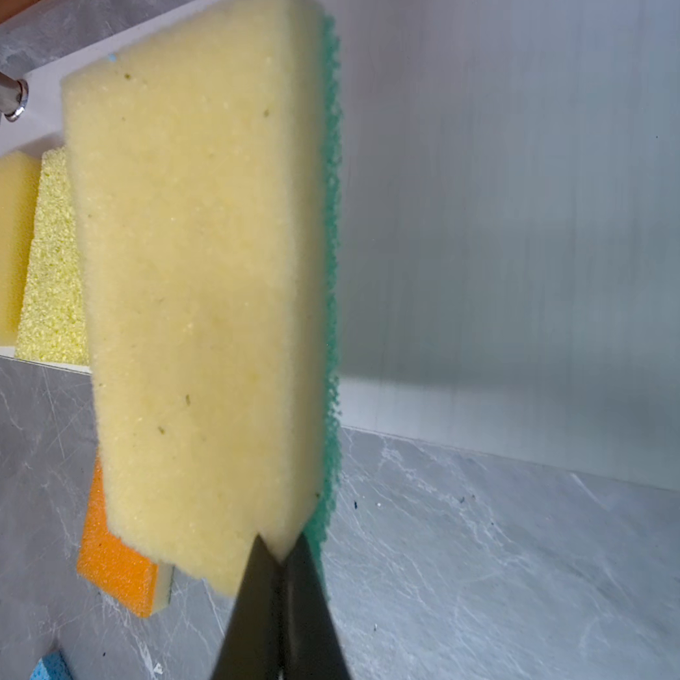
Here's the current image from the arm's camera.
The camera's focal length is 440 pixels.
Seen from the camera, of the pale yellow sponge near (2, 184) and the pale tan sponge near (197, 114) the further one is the pale yellow sponge.
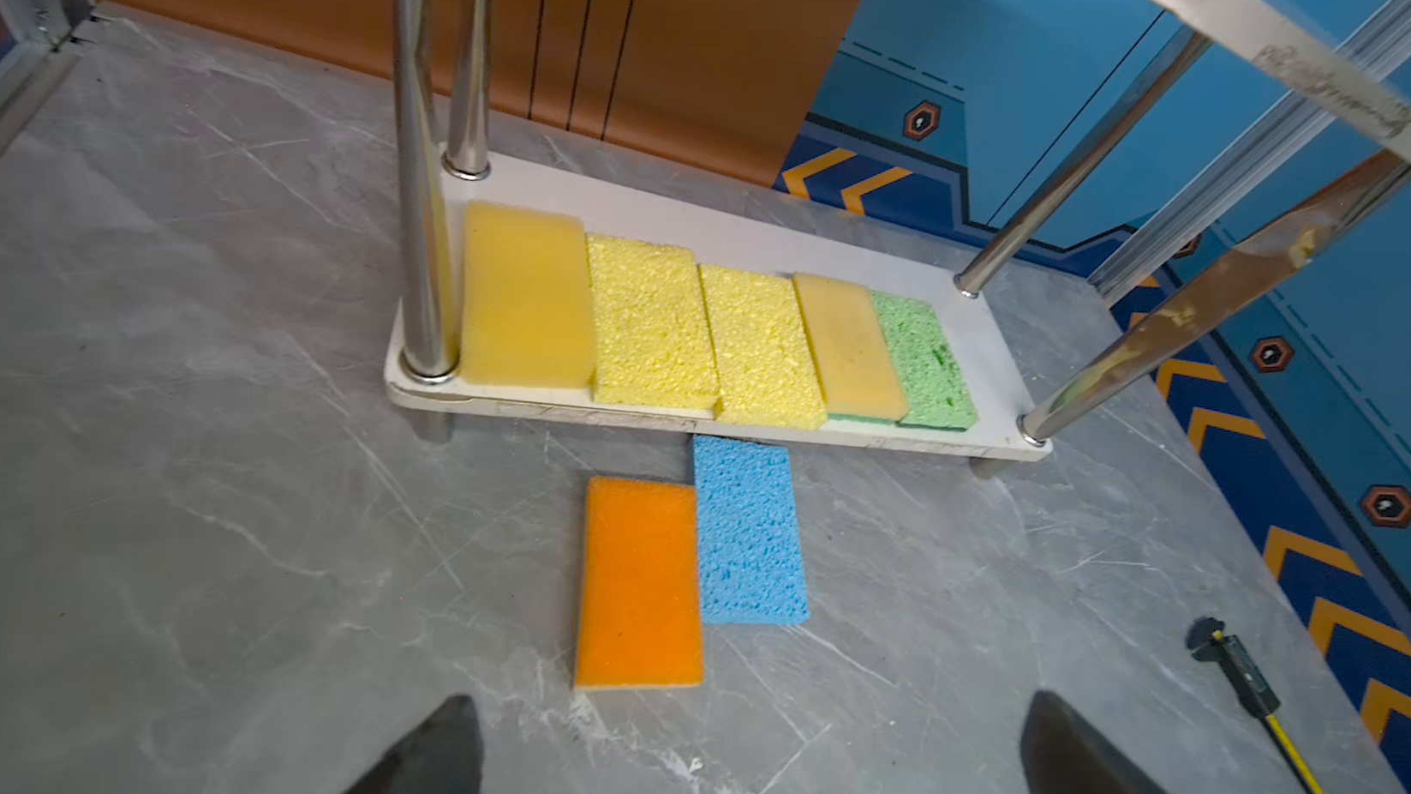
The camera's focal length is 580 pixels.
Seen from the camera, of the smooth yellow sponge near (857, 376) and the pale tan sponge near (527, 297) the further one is the smooth yellow sponge.
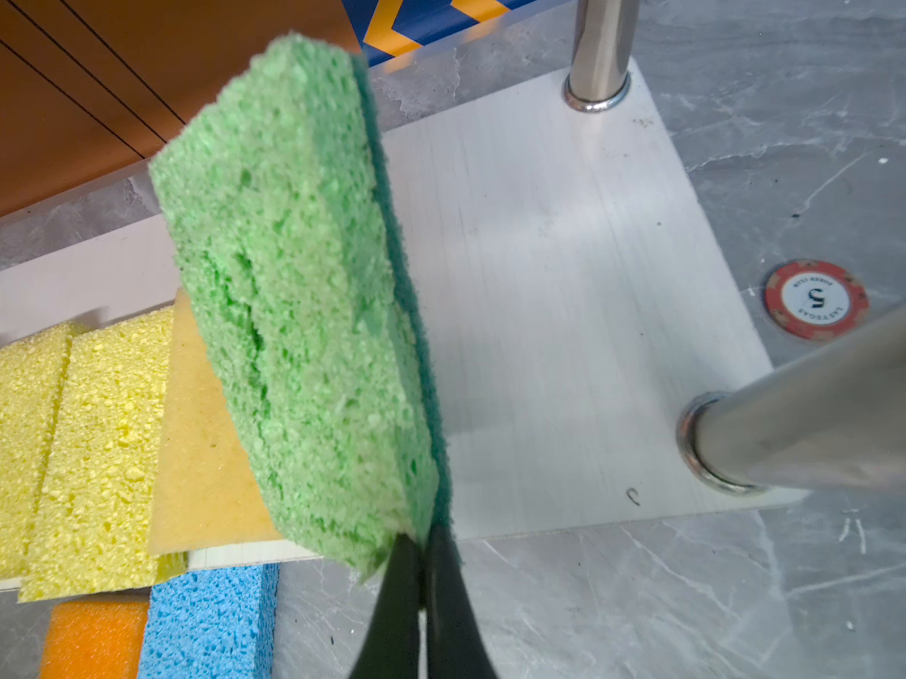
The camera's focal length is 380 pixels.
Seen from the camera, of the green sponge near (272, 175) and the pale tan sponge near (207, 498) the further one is the pale tan sponge.
